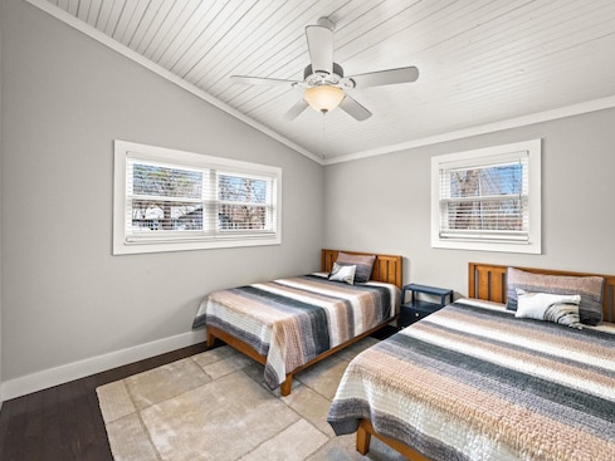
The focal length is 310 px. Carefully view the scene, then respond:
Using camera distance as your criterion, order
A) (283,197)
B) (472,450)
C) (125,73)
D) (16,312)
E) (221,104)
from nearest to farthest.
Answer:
(472,450)
(16,312)
(125,73)
(221,104)
(283,197)

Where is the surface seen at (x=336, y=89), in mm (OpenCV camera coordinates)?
(206, -974, 2096)

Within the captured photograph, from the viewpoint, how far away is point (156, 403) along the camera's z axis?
7.83ft

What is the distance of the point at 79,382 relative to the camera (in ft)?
8.86

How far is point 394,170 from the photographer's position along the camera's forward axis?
394 centimetres

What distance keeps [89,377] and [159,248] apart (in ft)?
4.14

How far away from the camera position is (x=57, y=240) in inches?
105

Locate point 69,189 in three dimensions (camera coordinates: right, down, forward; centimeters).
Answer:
(-205, -36, 272)

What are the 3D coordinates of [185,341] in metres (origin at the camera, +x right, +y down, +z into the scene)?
(-1.32, 1.21, 3.39)

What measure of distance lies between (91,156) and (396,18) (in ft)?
9.07

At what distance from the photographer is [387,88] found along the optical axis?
2.80 m

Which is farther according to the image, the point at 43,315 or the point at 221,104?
the point at 221,104

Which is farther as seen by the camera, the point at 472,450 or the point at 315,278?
the point at 315,278

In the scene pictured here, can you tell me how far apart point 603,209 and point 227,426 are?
11.4ft

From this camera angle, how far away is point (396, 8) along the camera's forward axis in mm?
1938

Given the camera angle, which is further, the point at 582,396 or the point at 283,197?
the point at 283,197

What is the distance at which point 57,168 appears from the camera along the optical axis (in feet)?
8.72

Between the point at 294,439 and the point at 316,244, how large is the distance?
122 inches

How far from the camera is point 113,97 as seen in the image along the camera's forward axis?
9.60 ft

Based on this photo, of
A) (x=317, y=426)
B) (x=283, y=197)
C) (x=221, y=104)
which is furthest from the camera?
(x=283, y=197)

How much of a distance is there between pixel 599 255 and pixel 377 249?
2.23m

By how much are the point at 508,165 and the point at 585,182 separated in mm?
646

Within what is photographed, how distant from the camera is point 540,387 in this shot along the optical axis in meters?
1.51
